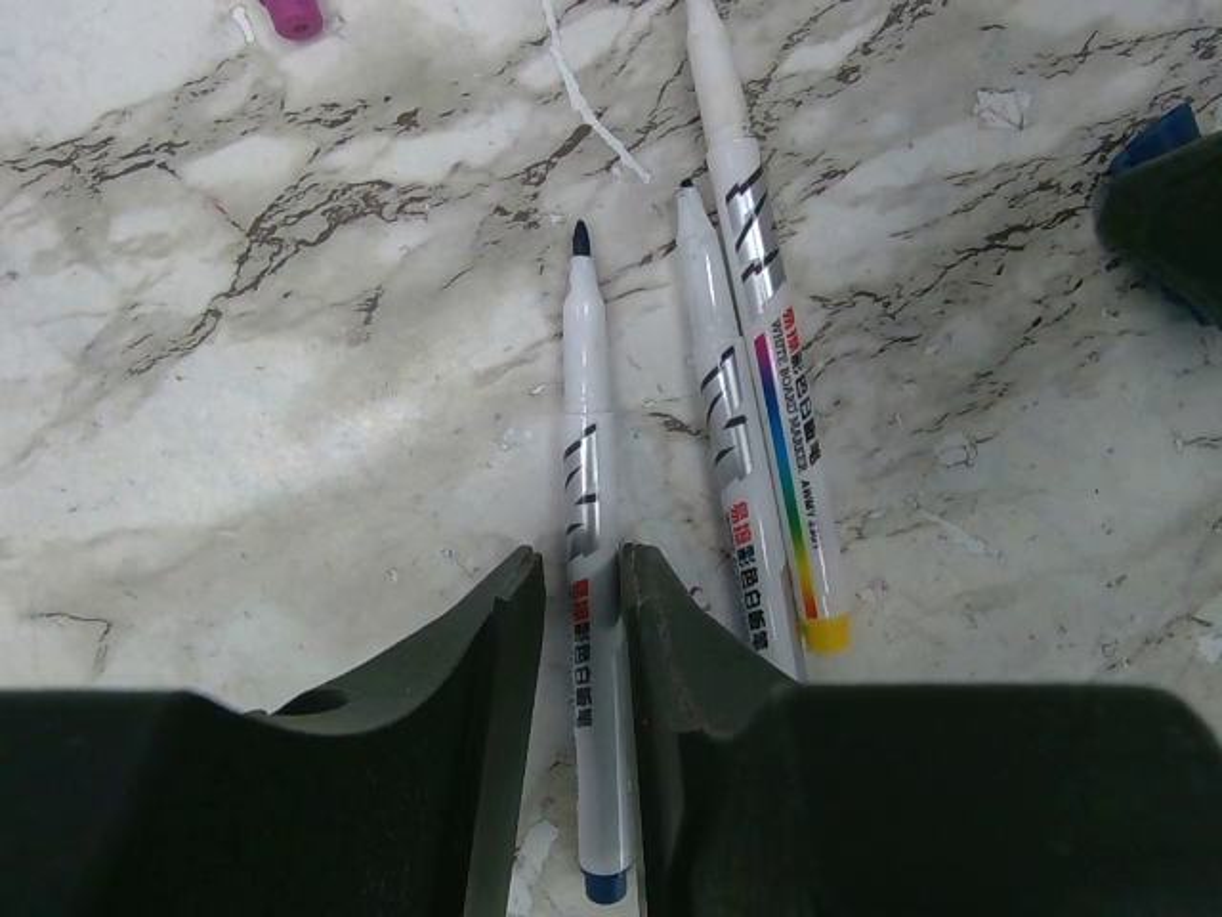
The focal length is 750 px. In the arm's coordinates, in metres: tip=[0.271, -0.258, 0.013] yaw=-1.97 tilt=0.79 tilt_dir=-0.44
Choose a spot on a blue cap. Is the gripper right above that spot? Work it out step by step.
Blue cap: at (604, 889)
Where the gripper would land: (581, 561)
Gap right in the picture ~ 0.004 m
Gap up in the picture ~ -0.068 m
Picture right, in the arm's axes = (cos(yaw), sin(yaw)) = (cos(-1.97), sin(-1.97)) = (-0.389, -0.921)
Picture up, in the arm's axes = (-sin(yaw), cos(yaw)) = (0.921, -0.389)
Move = gap right * picture right + gap up * picture up = 0.004 * (-0.389, -0.921) + (-0.068) * (0.921, -0.389) = (-0.064, 0.023) m
New position = tip + move = (0.271, -0.258) + (-0.064, 0.023) = (0.207, -0.235) m
Distance to move = sqrt((-0.064)**2 + 0.023**2) = 0.068 m
Lined up (within 0.02 m)? 0.068 >= 0.02, so no
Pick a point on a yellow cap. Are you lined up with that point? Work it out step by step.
Yellow cap: at (829, 635)
Where the gripper would land: (581, 561)
Gap right in the picture ~ 0.048 m
Gap up in the picture ~ -0.013 m
Picture right, in the arm's axes = (cos(yaw), sin(yaw)) = (cos(-1.97), sin(-1.97)) = (-0.389, -0.921)
Picture up, in the arm's axes = (-sin(yaw), cos(yaw)) = (0.921, -0.389)
Move = gap right * picture right + gap up * picture up = 0.048 * (-0.389, -0.921) + (-0.013) * (0.921, -0.389) = (-0.031, -0.039) m
New position = tip + move = (0.271, -0.258) + (-0.031, -0.039) = (0.240, -0.297) m
Distance to move = sqrt((-0.031)**2 + (-0.039)**2) = 0.050 m
Lined up (within 0.02 m)? 0.050 >= 0.02, so no
